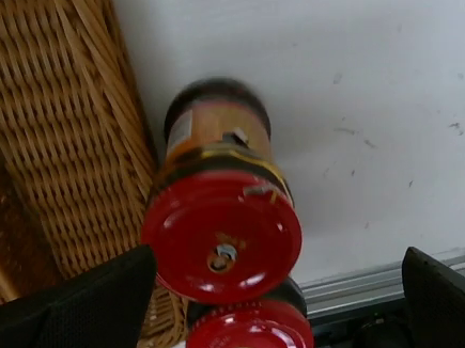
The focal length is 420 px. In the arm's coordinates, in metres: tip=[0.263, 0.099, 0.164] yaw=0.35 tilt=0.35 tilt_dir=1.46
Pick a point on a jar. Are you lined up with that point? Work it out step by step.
Jar: at (222, 231)
Where the gripper would land: (271, 224)
Gap right in the picture: about -0.019 m
Gap up in the picture: about -0.002 m
Picture right, in the arm's axes = (cos(yaw), sin(yaw)) = (cos(0.35), sin(0.35)) = (0.939, 0.343)
Picture up, in the arm's axes = (-sin(yaw), cos(yaw)) = (-0.343, 0.939)
Move = gap right * picture right + gap up * picture up = -0.019 * (0.939, 0.343) + (-0.002) * (-0.343, 0.939) = (-0.017, -0.008) m
New position = tip + move = (0.263, 0.099) + (-0.017, -0.008) = (0.246, 0.091) m
Length of the move = sqrt((-0.017)^2 + (-0.008)^2) = 0.019 m
Lined up (within 0.02 m)? 0.019 < 0.02, so yes
